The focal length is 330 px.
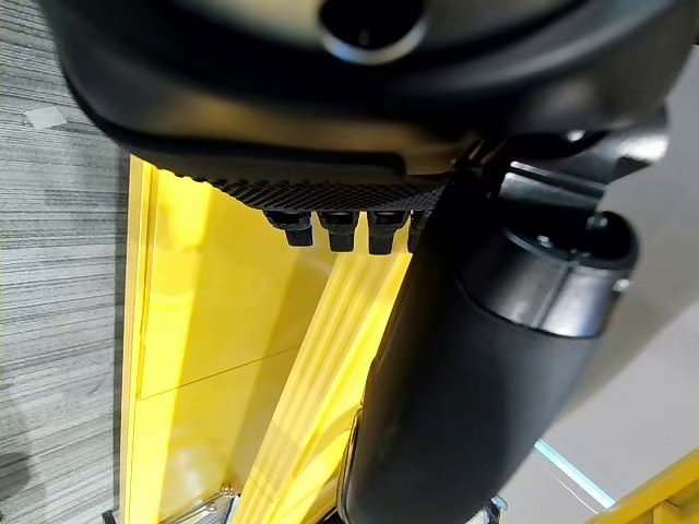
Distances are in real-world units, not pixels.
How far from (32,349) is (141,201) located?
469 mm

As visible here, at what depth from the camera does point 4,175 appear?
48.3 cm

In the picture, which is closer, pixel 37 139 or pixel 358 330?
pixel 358 330

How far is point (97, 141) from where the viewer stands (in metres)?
0.53

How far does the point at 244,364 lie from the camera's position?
2.640ft

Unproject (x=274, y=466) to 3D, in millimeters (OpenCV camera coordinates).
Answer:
(-98, 203, 356)

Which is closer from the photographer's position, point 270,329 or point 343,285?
point 343,285

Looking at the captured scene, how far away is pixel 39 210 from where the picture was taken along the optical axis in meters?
0.54

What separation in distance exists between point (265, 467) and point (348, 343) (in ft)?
0.71

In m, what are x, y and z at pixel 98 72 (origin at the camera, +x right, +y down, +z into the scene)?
(-0.036, -0.028, 0.044)

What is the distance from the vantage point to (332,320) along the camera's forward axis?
0.27m

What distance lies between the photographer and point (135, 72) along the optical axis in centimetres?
4.3

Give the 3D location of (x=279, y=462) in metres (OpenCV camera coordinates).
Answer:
(-0.092, 0.195, 0.350)

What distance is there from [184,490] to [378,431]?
47.34 inches

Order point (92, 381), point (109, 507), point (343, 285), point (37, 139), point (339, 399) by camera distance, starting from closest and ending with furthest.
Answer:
point (343, 285), point (339, 399), point (37, 139), point (92, 381), point (109, 507)

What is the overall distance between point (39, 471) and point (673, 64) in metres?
1.25

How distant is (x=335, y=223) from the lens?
0.458 feet

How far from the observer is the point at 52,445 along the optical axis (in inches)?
31.29

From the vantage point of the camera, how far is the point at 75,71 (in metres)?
0.04

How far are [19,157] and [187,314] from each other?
33.5 cm

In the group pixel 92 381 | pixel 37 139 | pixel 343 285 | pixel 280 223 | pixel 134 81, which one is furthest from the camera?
pixel 92 381

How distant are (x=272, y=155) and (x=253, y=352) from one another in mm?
819

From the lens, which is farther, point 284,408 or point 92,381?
point 92,381
